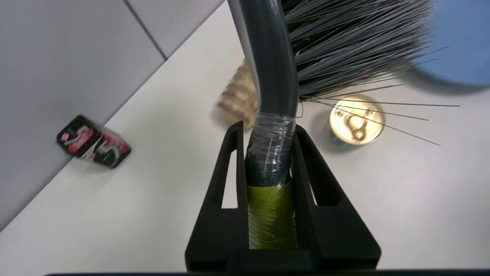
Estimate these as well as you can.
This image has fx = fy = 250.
estimated width of the small tin can at (356,116) = 7 centimeters
the small tin can at (356,116) z-depth = 31 centimeters
